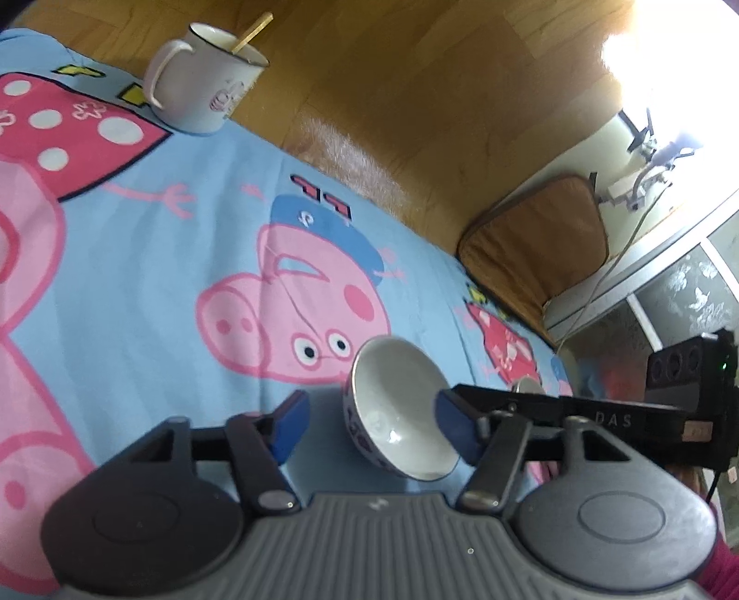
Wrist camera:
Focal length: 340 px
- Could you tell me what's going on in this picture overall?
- A gripper with two dark jaws is reaching toward a white cup-like container on a light blue cloth printed with pink cartoon pigs. Another white mug with a stick in it stands at the far edge, and a second black device marked DAS is at the right. Behind them are a wooden surface, a brown padded chair-like object and a bright window area.
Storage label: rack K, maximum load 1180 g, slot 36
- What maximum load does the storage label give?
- 1180 g
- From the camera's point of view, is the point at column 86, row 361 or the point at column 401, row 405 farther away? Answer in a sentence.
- The point at column 401, row 405 is more distant.
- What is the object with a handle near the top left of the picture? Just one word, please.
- Mug
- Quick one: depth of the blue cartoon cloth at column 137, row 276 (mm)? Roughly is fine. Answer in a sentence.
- It's about 149 millimetres away.
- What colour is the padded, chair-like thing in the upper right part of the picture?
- Brown
